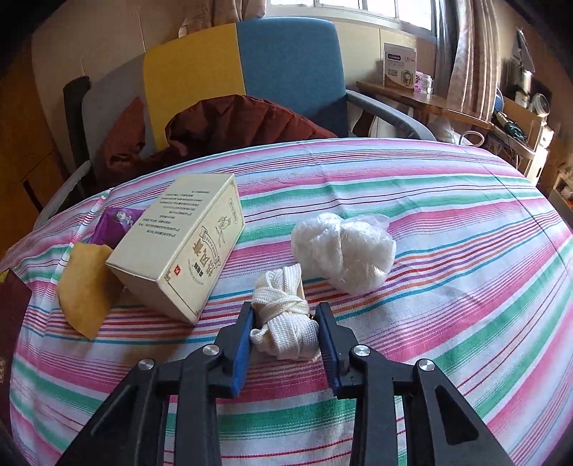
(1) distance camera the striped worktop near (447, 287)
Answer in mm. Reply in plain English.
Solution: It's about 127 mm away.
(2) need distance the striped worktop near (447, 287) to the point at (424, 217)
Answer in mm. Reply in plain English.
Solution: About 75 mm, straight-line.
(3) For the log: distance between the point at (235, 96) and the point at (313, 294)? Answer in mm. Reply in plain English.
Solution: Roughly 430 mm in a straight line.
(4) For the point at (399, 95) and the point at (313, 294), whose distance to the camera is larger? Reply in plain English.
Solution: The point at (399, 95) lies farther out.
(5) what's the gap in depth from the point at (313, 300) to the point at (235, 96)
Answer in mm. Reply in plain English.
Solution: 230 mm more distance.
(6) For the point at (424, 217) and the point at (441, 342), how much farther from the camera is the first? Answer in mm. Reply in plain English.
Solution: 72 mm, approximately.
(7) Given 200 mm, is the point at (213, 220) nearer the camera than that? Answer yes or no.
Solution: yes
